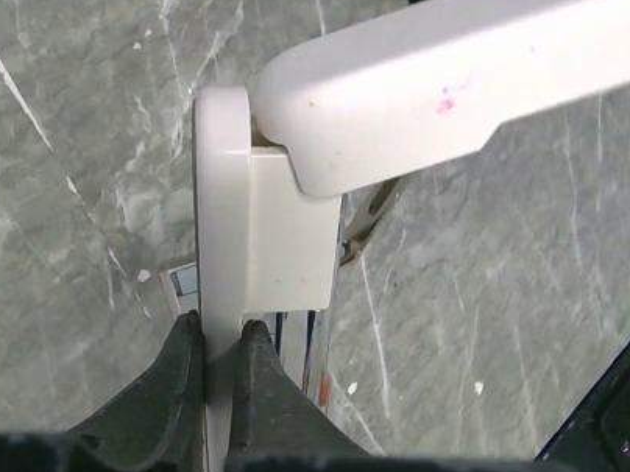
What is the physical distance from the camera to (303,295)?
0.13 m

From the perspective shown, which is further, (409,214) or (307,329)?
(409,214)

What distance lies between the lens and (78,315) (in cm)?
27.9

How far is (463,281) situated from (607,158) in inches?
8.44

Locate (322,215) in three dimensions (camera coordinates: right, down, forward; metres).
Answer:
(0.001, -0.004, 0.117)

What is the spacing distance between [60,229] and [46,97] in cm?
6.5

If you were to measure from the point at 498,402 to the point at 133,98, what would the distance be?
311 millimetres

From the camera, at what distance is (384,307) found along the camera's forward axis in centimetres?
38.5

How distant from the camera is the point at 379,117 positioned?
0.10m

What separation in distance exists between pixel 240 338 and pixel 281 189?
35mm

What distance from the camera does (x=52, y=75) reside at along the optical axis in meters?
0.29

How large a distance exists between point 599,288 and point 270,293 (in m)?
0.46

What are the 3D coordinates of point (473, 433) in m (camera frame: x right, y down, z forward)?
(0.105, 0.132, 0.412)

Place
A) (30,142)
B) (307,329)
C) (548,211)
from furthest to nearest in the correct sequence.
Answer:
(548,211)
(30,142)
(307,329)

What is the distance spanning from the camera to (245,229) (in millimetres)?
114

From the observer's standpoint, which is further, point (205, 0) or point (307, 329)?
point (205, 0)

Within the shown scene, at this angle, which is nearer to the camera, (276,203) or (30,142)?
(276,203)

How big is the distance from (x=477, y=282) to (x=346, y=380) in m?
0.13

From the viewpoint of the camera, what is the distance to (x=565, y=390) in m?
0.47

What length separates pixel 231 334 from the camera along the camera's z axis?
12.5 centimetres

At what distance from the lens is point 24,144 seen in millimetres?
277

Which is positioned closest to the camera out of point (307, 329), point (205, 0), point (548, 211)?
point (307, 329)

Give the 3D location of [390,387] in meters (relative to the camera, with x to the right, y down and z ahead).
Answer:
(0.046, 0.093, 0.378)
